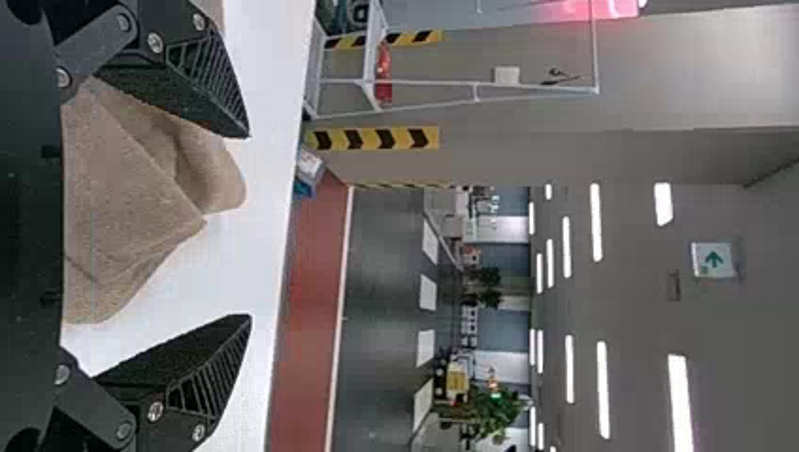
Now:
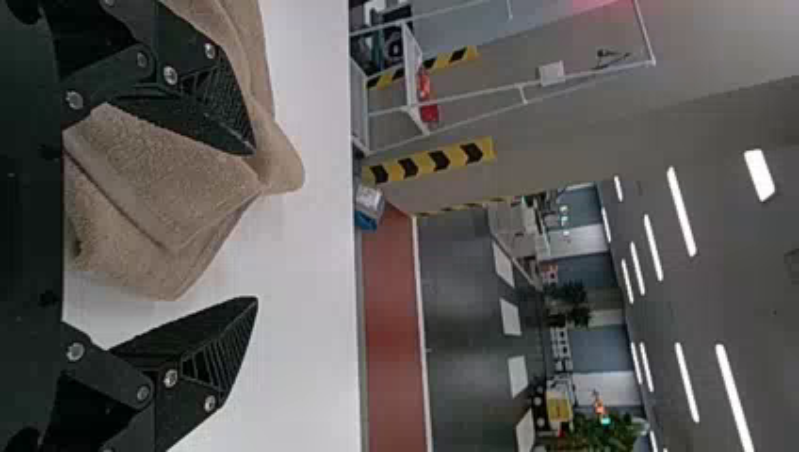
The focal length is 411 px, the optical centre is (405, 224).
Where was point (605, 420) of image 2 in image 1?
[496, 395]
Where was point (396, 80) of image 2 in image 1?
[356, 47]
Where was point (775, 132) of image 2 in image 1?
[685, 171]
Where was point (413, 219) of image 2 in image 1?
[350, 188]
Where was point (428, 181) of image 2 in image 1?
[371, 157]
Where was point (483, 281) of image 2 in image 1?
[408, 255]
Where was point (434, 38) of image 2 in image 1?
[402, 12]
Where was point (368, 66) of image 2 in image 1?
[329, 25]
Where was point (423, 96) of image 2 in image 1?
[379, 73]
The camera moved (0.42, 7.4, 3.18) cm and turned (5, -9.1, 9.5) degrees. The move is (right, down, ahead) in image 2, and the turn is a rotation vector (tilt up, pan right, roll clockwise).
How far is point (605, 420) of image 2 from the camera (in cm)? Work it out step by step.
In image 1: (496, 395)
Lens distortion: small
Corrected for the turn = (496, 395) rotated by (-5, 9.1, -9.5) degrees = (606, 425)
Shift in y = 425 - 420 = 5 px, too small to triangulate
Estimated depth: about 759.7 cm
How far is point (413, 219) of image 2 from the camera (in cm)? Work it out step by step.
In image 1: (350, 188)
Lens distortion: small
Corrected for the turn = (350, 188) rotated by (-5, 9.1, -9.5) degrees = (413, 228)
Shift in y = 228 - 219 = 9 px, too small to triangulate
Estimated depth: about 327.6 cm
